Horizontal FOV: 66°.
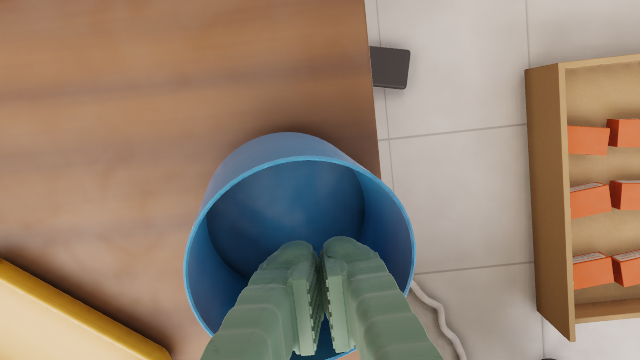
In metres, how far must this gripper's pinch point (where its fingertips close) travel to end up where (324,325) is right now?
0.030

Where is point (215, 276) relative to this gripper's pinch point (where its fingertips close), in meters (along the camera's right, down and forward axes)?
(-0.053, 0.000, 0.018)

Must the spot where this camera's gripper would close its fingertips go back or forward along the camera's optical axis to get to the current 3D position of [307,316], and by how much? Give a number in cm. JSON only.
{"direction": "back", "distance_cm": 3.5}

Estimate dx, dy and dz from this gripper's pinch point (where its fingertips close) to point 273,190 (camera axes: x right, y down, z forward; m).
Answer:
(-0.026, -0.043, 0.032)

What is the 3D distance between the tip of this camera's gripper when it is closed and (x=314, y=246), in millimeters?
48

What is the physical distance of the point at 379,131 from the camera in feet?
3.379

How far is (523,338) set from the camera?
1091 millimetres

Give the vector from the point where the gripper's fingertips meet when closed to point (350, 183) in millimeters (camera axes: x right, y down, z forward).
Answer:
(16, -47, 39)

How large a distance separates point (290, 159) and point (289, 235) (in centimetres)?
8.6

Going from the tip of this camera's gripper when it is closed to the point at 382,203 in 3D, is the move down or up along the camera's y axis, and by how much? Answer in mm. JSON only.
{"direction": "up", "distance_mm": 37}

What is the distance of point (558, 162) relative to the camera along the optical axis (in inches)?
35.45

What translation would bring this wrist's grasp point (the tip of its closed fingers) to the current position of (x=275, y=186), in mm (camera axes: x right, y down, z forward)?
(-25, -45, 32)

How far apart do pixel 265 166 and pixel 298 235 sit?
0.286ft

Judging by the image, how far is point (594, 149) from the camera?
0.974 m

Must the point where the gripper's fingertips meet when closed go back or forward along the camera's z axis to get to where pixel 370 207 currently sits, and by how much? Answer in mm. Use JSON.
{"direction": "forward", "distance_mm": 35}

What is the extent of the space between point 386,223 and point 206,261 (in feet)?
0.299

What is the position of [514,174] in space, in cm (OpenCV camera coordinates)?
(41.2, -1.2, 104.0)

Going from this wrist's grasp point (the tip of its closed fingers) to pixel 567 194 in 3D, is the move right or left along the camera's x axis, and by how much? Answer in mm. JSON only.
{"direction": "right", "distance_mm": 450}

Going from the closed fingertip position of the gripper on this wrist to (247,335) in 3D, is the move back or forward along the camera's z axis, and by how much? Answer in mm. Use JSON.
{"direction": "back", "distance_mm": 79}

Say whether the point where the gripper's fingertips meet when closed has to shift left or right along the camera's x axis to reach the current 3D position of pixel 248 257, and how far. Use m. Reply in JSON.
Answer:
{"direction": "left", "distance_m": 0.040}
